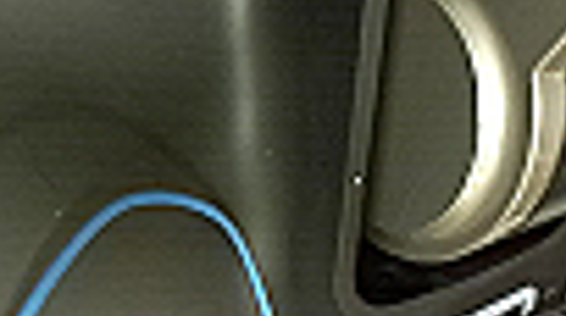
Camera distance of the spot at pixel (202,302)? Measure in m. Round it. Roughly 0.21 metres from the viewpoint.
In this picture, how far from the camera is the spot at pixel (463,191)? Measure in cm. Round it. The camera is 17 centimetres from the spot at pixel (463,191).
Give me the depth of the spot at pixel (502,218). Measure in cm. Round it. It's roughly 17 centimetres from the lens.
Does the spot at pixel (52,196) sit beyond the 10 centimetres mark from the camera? yes
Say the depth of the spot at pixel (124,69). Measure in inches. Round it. The spot at pixel (124,69) sits about 7 inches away.
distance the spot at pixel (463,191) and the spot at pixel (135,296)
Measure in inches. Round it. roughly 5 inches
